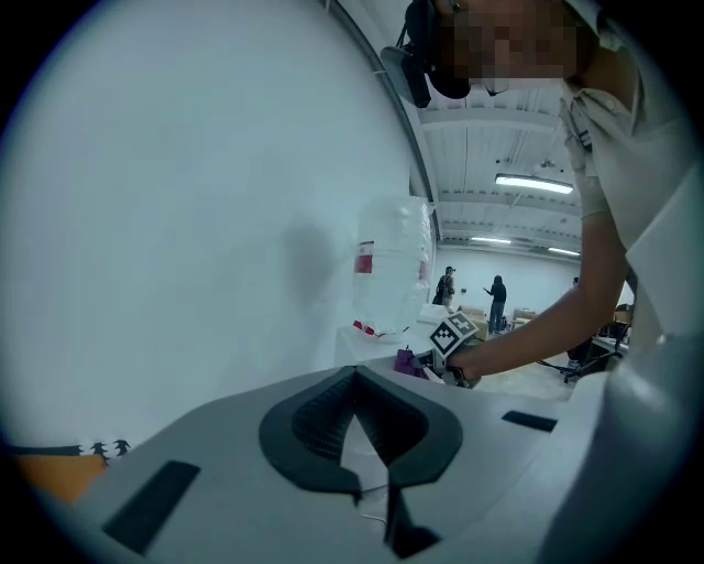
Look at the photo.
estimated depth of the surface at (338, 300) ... 75.9 cm
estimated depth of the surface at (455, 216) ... 371.2 cm
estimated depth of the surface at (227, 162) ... 29.2 cm
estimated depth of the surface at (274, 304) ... 47.9 cm
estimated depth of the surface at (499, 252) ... 414.5 cm
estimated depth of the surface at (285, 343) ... 52.6 cm
